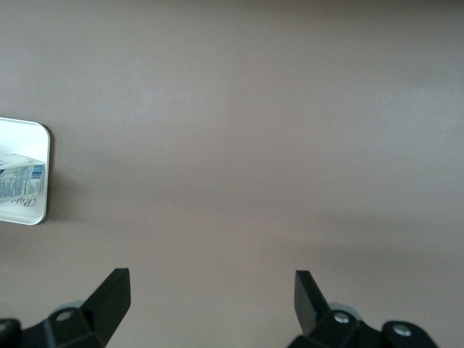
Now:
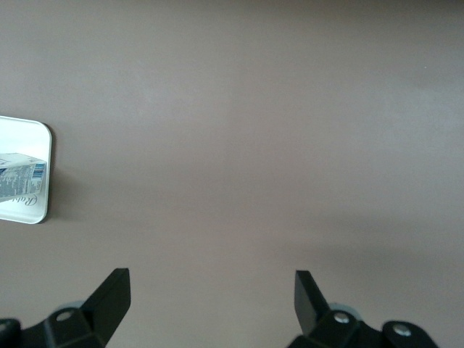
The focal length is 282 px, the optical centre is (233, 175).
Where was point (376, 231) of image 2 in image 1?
[375, 230]
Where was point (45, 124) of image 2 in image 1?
[43, 125]
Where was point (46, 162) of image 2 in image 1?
[44, 162]
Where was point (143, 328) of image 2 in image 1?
[142, 329]
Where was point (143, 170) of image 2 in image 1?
[141, 170]
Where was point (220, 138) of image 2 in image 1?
[219, 138]
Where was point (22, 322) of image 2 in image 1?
[22, 322]
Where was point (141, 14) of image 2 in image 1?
[138, 15]
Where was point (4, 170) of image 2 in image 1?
[3, 171]
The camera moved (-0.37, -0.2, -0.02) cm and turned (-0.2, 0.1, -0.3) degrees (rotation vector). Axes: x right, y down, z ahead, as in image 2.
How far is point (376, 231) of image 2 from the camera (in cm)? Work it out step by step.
Same point in image 1: (375, 230)
Lens distortion: small
With the camera's turn undone = (375, 230) rotated by (0.2, -0.1, 0.3) degrees = (374, 230)
Parallax in x = 374 - 376 = -2 px, too small to triangulate
Depth by eye ~ 56.4 cm
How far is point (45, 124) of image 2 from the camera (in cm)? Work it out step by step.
Same point in image 1: (43, 125)
Lens distortion: small
With the camera's turn undone = (43, 125) rotated by (0.2, -0.1, 0.3) degrees = (42, 123)
Parallax in x = 42 - 45 = -3 px, too small to triangulate
Depth by eye ~ 58.2 cm
